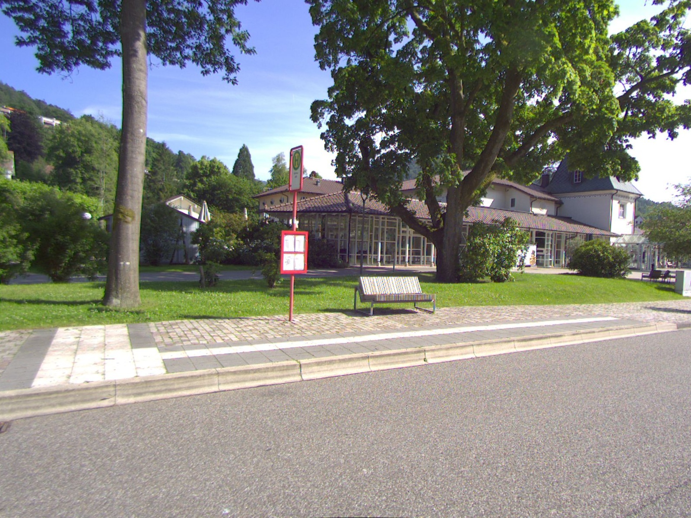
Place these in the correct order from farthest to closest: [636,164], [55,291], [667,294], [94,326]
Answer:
[636,164] > [667,294] > [55,291] > [94,326]

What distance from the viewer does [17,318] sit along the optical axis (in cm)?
685

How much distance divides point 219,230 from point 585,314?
798 inches

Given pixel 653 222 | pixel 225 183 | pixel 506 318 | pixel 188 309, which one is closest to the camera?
pixel 188 309

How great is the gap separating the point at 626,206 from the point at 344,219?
34.8 metres

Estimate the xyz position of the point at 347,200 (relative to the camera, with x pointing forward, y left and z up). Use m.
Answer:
(26.73, -0.13, 3.51)

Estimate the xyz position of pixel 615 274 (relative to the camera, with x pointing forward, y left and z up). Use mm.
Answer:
(21359, -13909, -773)

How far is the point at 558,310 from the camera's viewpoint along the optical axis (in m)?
10.5

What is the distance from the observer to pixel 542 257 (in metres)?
37.2

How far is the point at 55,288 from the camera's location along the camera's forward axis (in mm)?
10281

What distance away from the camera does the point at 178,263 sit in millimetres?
22655

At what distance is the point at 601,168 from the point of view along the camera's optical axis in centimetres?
1959

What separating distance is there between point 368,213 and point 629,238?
103 ft

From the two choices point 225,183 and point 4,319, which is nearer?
point 4,319

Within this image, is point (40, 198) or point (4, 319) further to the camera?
point (40, 198)

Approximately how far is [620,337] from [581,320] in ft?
3.11

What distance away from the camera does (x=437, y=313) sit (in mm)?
9123

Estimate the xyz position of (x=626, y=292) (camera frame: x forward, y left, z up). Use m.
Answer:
(16.32, -11.07, -1.28)

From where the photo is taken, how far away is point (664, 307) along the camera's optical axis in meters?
13.2

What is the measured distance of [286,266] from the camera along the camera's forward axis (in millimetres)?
7770

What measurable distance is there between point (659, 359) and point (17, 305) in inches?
432

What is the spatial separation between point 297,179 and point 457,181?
36.5 ft

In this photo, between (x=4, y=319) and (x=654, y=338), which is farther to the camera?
(x=654, y=338)
